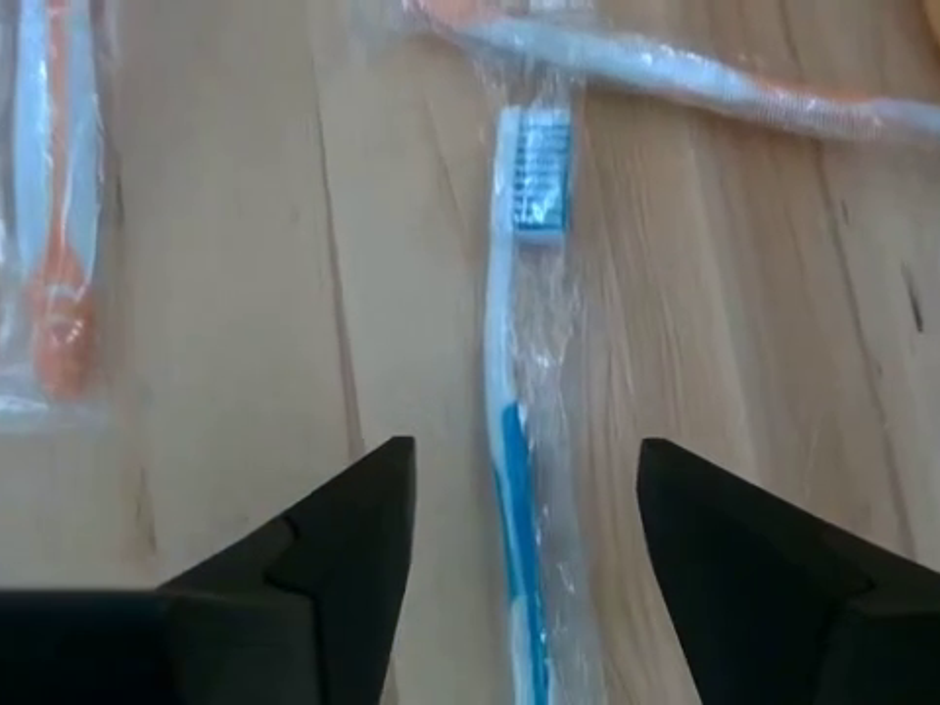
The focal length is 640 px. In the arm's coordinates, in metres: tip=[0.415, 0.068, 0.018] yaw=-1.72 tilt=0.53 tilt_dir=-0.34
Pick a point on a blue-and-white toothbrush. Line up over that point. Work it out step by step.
Blue-and-white toothbrush: pixel (502, 369)
Going straight down, the gripper lands at: (504, 461)
Gap right in the image ≈ 0.000 m
Gap up in the image ≈ 0.020 m
Image right, in the arm's axes = (cos(yaw), sin(yaw)) = (cos(-1.72), sin(-1.72)) = (-0.149, -0.989)
Image up, in the arm's axes = (-sin(yaw), cos(yaw)) = (0.989, -0.149)
Move = gap right × image right + gap up × image up = 0.000 × (-0.149, -0.989) + 0.020 × (0.989, -0.149) = (0.020, -0.003) m
Goal = tip + move = (0.415, 0.068) + (0.020, -0.003) = (0.435, 0.065) m
Distance to move = √(0.020² + (-0.003)²) = 0.02022 m
Lined up before moving (within 0.02 m)? 0.02022 ≥ 0.02, so no
